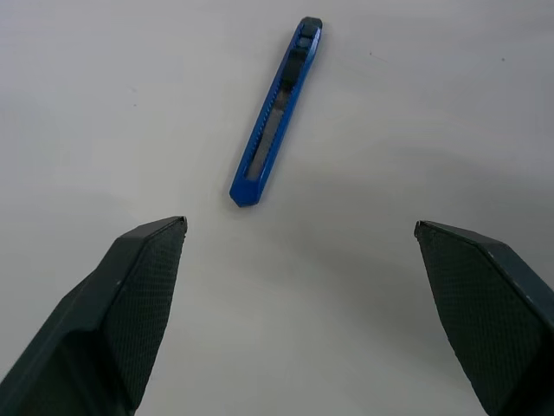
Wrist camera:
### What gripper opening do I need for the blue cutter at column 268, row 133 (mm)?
16 millimeters

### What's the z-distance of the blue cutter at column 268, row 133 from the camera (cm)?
18.0 centimeters

